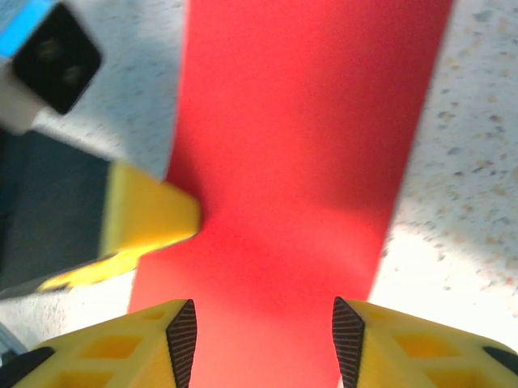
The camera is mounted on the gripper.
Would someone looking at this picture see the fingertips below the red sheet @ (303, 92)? yes
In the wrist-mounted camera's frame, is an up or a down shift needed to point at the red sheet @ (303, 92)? up
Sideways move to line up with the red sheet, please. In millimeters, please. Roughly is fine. right 17
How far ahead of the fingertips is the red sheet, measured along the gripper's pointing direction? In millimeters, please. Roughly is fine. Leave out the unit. 75
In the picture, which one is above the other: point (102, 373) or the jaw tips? the jaw tips
